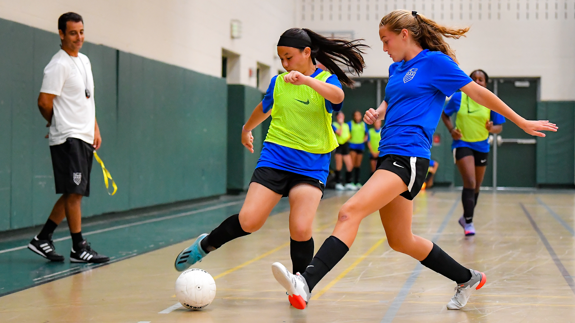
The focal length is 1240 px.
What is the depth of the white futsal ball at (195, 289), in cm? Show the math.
Opposite edges: (194, 268), (194, 309)
Actual span ≈ 25.5 cm
Span in pixels = 309 - 268 = 41 px
Depth = focal length × actual span / span in pixels = 1240 × 25.5 / 41 = 771.2 cm
